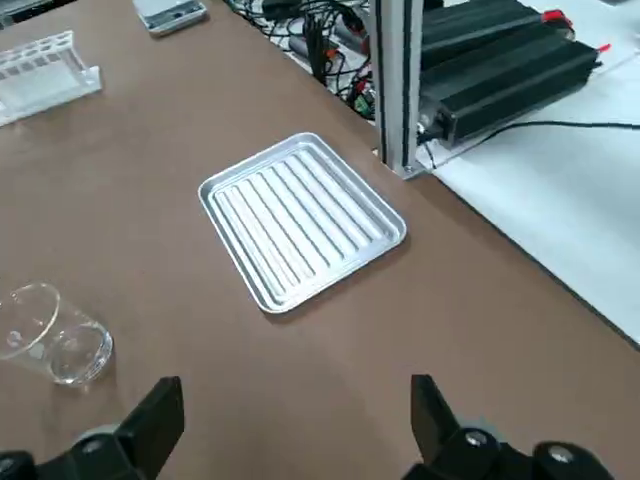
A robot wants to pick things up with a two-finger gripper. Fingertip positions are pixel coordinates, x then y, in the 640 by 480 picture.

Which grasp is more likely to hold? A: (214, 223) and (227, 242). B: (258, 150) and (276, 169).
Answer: B

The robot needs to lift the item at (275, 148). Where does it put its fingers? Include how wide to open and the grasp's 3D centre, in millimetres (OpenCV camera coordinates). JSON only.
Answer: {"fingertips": [[204, 244], [239, 228]], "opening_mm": 50, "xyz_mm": [-130, -7, 512]}

